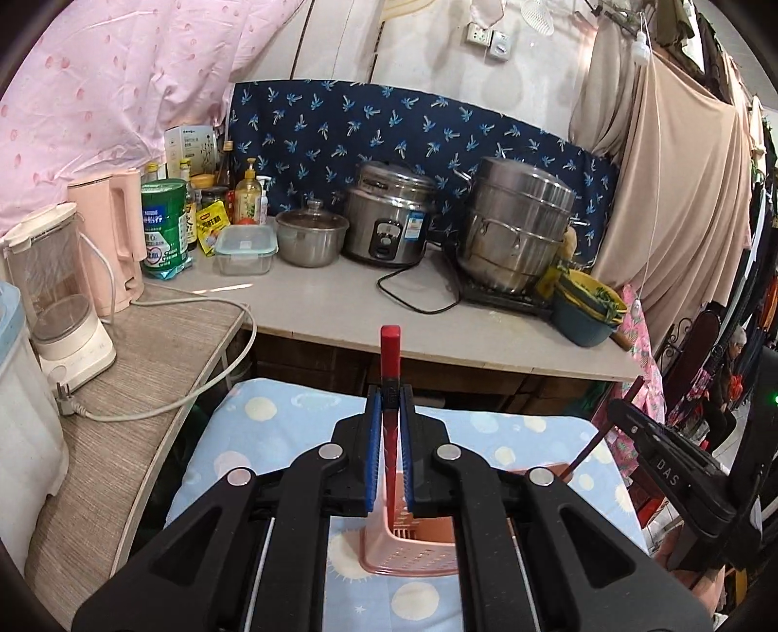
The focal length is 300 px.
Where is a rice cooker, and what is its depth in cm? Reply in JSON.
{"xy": [390, 207], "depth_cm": 69.5}
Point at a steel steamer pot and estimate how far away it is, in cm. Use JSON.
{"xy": [517, 207], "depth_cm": 61.1}
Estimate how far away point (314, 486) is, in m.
0.059
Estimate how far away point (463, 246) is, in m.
0.759
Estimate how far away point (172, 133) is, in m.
0.565
